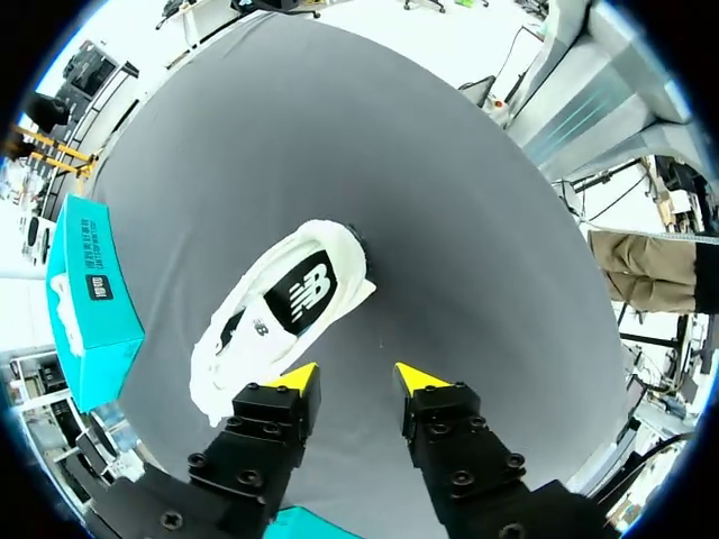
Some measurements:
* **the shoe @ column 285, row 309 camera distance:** 22.2 centimeters
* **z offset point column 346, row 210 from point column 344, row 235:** 9.4 centimeters
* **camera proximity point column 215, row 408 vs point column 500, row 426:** point column 215, row 408
